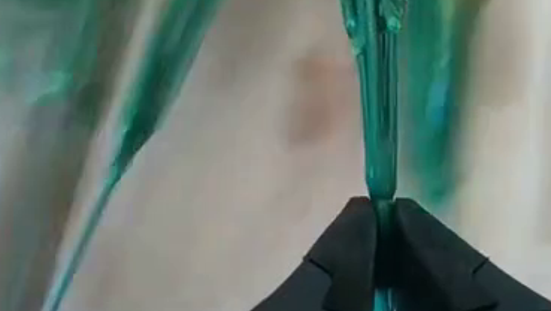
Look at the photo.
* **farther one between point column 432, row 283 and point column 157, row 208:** point column 157, row 208
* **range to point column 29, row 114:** 13.4 centimetres
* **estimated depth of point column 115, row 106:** 14.4 centimetres
